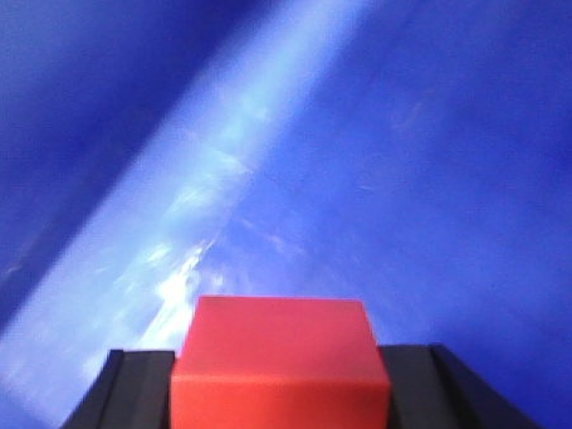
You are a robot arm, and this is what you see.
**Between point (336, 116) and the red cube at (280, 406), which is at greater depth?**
point (336, 116)

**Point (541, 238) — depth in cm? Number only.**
35.3

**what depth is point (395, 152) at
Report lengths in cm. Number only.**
38.0

